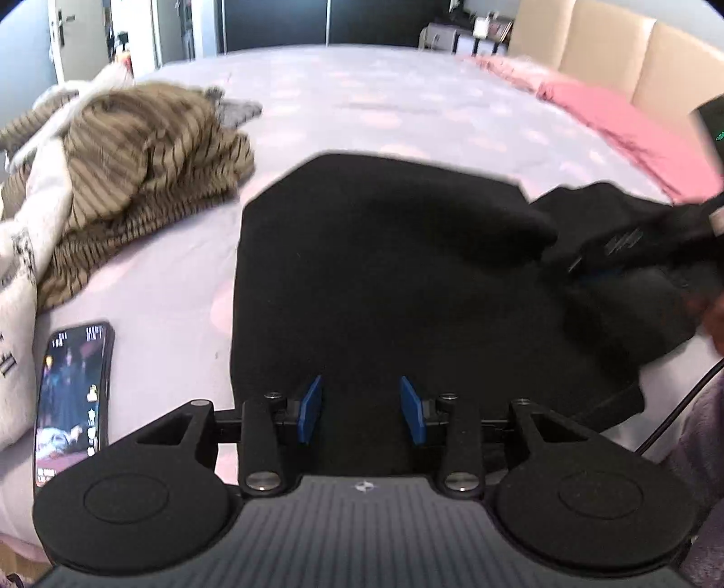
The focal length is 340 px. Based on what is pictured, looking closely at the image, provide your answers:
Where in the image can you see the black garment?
(384, 280)

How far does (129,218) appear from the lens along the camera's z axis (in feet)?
0.836

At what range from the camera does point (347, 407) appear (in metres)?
0.163

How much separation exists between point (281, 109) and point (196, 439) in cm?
59.4

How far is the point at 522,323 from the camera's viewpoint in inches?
7.80

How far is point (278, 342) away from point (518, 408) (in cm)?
12.5

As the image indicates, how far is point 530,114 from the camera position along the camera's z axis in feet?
2.248

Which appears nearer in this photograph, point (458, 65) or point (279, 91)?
point (279, 91)

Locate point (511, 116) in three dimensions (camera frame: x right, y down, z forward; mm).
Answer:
(340, -428, 637)

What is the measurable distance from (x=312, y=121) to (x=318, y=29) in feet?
6.892

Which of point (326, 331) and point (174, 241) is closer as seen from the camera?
point (326, 331)

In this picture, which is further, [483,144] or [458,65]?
[458,65]

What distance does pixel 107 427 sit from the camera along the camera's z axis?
0.168 m

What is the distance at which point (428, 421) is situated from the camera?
98 millimetres

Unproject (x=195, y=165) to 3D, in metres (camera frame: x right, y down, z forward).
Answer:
(-0.165, -0.135, 0.283)

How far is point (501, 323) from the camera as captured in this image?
19.8 centimetres

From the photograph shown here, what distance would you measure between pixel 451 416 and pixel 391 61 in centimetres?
125.1

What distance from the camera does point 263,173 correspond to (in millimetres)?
359
